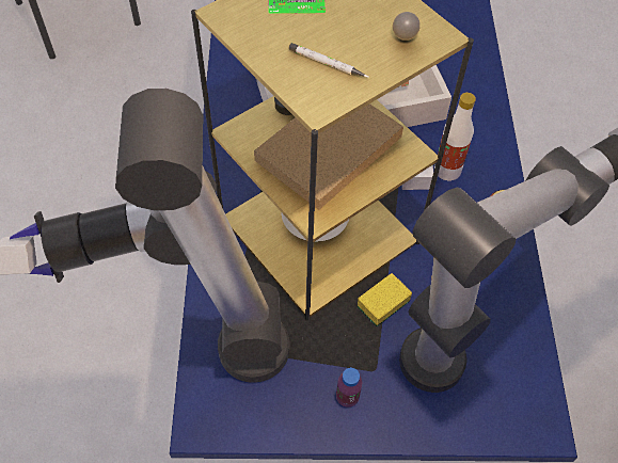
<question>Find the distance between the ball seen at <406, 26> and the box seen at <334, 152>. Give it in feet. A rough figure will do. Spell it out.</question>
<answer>one foot</answer>
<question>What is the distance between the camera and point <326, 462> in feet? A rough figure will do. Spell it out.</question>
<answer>seven feet</answer>
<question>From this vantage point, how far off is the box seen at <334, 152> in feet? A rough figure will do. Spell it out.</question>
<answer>four feet</answer>
